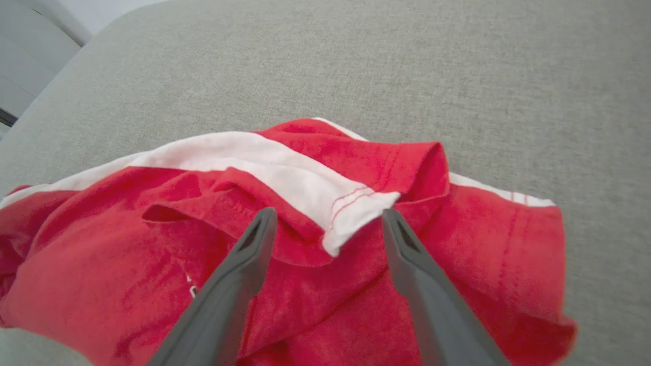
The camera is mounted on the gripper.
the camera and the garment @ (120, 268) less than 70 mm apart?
no

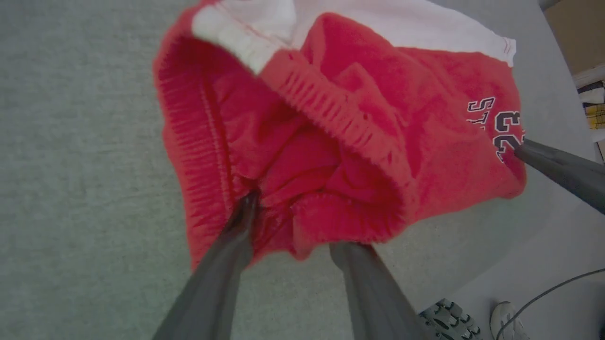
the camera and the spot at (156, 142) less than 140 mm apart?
yes

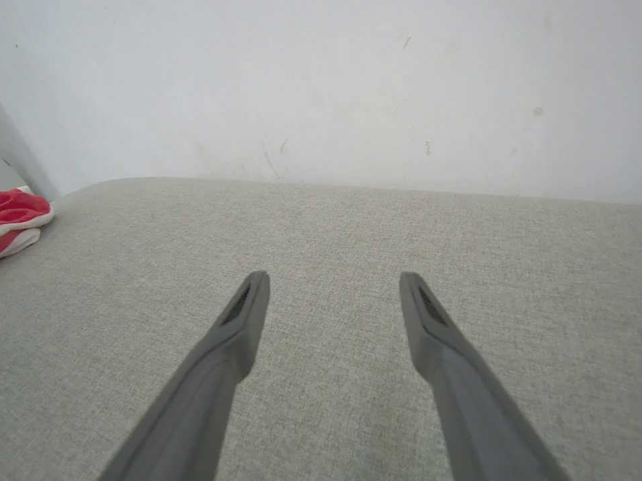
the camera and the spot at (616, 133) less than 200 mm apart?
no

